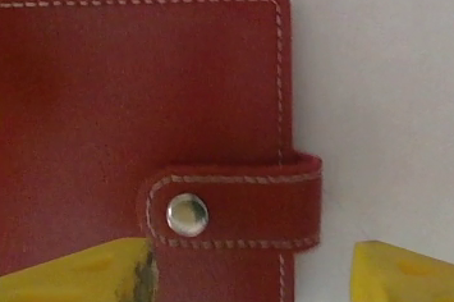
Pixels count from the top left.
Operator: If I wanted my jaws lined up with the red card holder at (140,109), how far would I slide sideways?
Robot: 2.7 cm left
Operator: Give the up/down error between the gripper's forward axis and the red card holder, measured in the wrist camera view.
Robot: 1.3 cm up
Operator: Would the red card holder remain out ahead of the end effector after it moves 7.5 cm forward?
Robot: no
